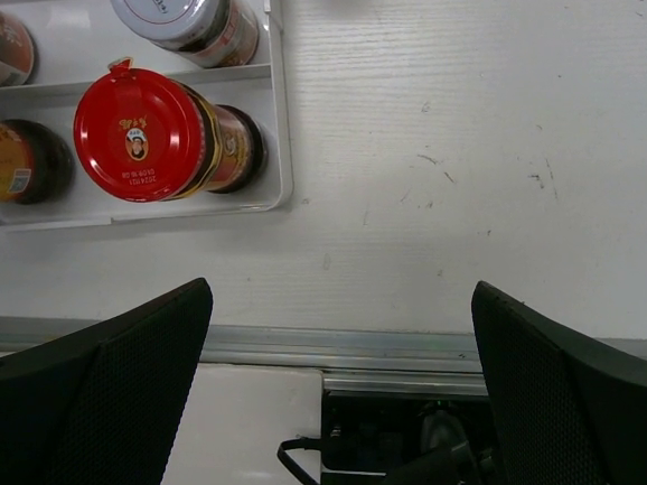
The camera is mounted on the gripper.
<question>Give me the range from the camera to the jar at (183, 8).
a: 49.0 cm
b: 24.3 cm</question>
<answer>b</answer>
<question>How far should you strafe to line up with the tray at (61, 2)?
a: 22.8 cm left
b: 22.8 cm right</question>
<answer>a</answer>
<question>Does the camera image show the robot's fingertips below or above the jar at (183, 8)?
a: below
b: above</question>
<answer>a</answer>
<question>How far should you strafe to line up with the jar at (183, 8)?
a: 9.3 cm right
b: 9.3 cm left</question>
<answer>b</answer>
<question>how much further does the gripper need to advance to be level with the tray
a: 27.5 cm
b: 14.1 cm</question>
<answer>a</answer>
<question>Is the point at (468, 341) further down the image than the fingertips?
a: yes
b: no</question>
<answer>a</answer>
